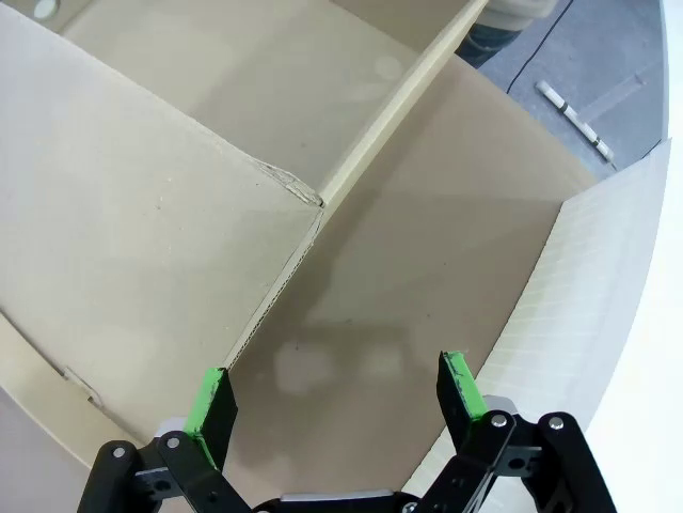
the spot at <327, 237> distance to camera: 259 millimetres
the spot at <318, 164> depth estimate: 261 millimetres
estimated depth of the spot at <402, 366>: 241 millimetres
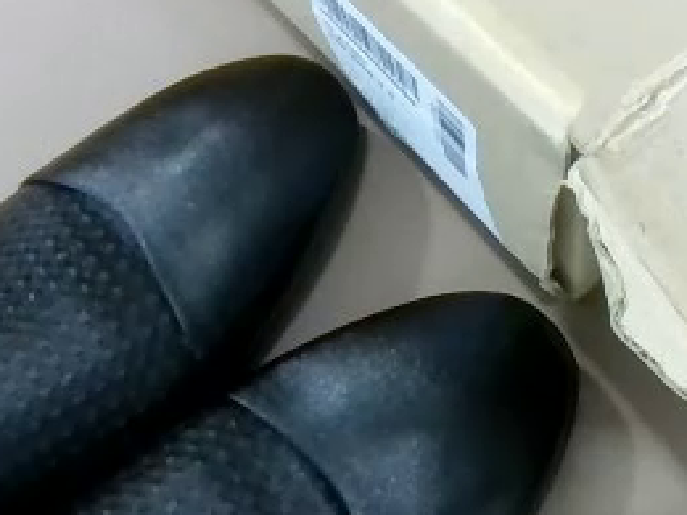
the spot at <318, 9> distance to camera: 190 millimetres
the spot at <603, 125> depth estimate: 129 millimetres
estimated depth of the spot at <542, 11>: 263 millimetres
